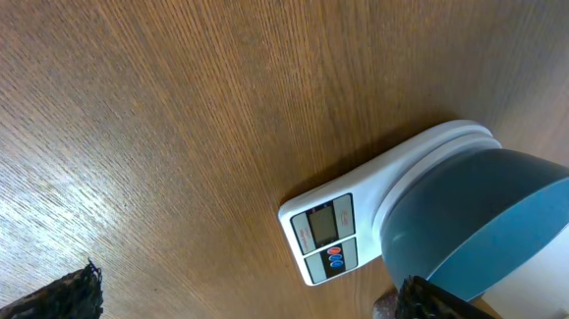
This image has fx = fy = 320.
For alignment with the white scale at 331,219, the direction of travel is right.
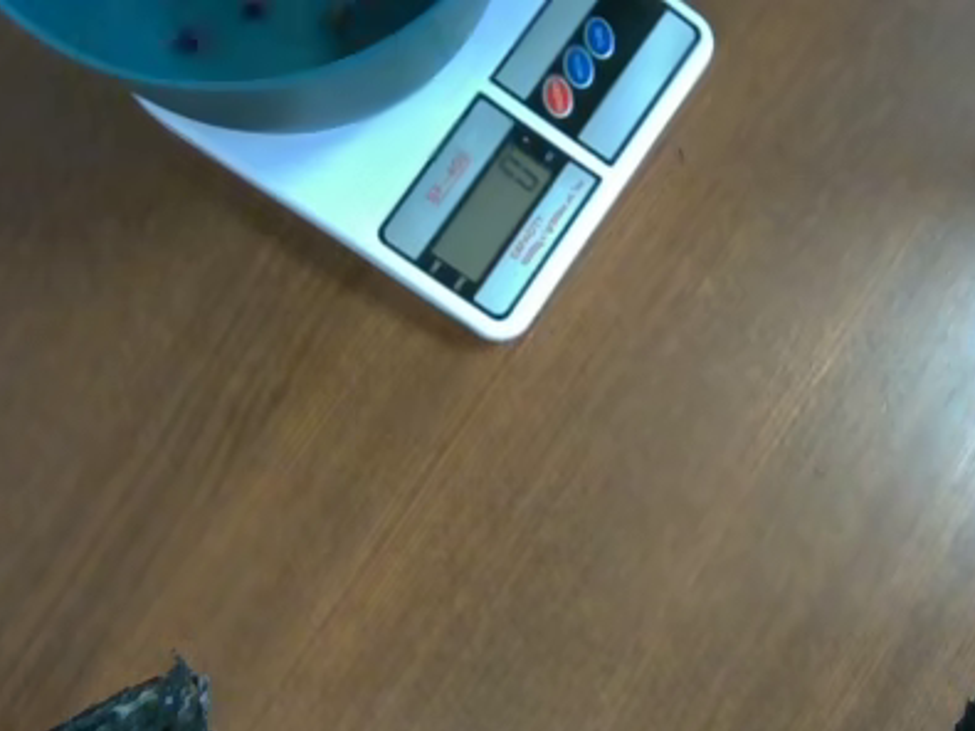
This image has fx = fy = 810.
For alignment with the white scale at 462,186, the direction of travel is left.
